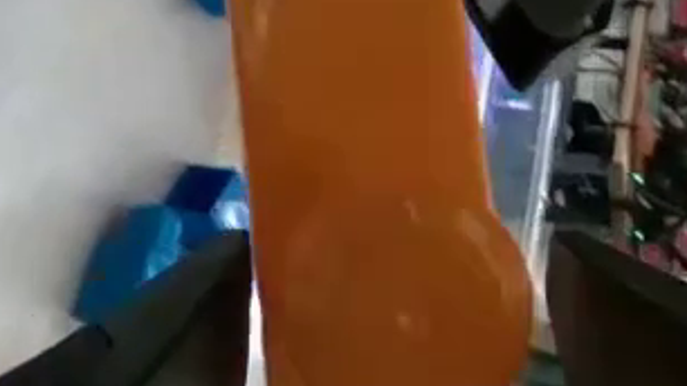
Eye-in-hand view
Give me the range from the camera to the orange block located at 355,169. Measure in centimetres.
9.8 cm
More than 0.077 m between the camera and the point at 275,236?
Yes
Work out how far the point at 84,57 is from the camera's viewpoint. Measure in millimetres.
313 mm
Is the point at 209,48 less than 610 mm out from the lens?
Yes
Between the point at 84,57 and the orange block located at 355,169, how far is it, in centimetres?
25.1 cm
